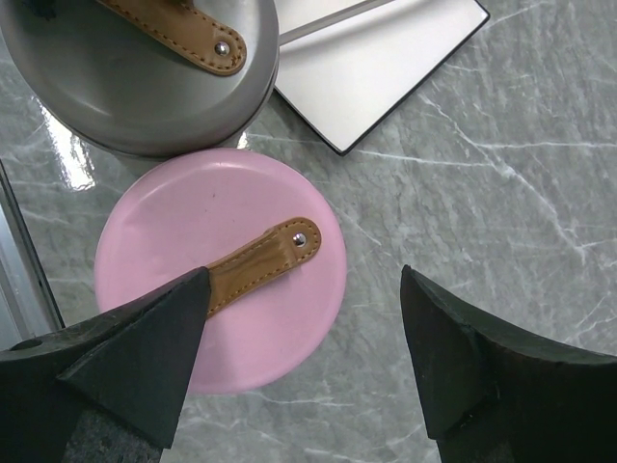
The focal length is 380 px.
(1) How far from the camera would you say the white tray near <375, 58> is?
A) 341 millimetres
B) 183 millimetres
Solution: A
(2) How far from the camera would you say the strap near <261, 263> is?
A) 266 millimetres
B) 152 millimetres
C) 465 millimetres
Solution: B
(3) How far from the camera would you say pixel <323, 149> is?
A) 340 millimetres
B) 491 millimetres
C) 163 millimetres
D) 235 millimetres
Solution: A
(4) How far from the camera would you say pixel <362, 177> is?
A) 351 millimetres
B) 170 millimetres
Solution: A
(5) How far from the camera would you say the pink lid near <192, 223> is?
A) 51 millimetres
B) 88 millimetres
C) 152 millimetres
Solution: C
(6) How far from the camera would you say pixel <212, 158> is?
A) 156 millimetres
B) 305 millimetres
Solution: A
